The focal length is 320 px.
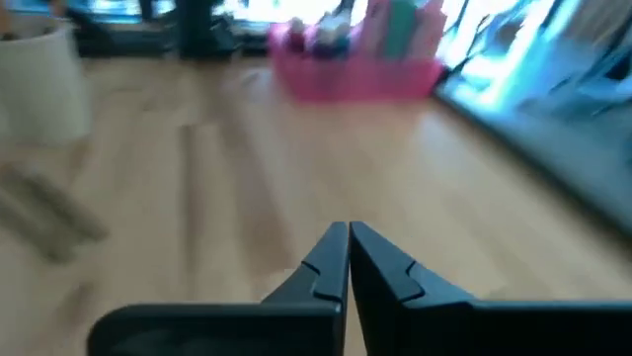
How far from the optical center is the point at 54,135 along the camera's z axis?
33.0 cm

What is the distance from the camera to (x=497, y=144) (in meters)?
0.444

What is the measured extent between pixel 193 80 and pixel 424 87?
1.181 ft

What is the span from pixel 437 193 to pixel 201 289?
0.833 ft

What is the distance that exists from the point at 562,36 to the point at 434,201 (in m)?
4.406

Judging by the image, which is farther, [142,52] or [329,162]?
[142,52]

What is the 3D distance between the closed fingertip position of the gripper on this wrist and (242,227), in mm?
192

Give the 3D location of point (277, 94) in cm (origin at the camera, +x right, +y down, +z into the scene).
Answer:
(-6.7, -12.6, 48.4)

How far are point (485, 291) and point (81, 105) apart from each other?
43.7 centimetres

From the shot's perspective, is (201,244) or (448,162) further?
(448,162)

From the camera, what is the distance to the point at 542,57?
337.6cm

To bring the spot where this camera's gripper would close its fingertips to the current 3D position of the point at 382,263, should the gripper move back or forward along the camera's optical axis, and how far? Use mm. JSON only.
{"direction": "back", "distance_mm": 36}

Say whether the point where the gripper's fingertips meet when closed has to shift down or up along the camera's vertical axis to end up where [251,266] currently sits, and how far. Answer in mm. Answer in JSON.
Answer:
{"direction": "down", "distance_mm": 51}

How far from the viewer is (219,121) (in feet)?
1.332

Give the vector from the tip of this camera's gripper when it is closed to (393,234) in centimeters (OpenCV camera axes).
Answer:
(5.5, 3.4, 18.9)

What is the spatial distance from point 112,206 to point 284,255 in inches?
6.32

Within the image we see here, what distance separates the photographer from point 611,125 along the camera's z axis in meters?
2.446

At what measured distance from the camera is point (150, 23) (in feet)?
2.001

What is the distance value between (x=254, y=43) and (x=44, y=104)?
1.159 ft

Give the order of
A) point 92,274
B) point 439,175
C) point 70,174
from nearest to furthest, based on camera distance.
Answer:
1. point 92,274
2. point 70,174
3. point 439,175

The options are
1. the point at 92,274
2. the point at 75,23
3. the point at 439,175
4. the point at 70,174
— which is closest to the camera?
the point at 92,274

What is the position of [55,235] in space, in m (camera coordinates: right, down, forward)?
(-0.211, 0.046, 0.251)

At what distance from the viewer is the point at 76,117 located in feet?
1.113

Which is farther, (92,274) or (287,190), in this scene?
(287,190)

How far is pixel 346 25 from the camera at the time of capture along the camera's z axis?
1.579 feet

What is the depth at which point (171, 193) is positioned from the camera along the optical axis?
302mm

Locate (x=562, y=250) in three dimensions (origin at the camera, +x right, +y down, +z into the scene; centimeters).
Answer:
(23.3, 7.0, 30.9)
